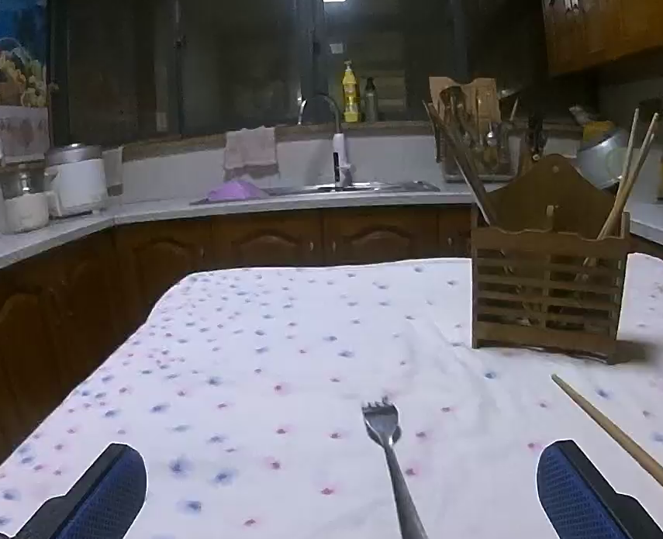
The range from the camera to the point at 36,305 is 42.8 inches.
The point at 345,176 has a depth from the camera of 71.8 inches.
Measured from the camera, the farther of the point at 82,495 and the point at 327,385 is the point at 327,385.
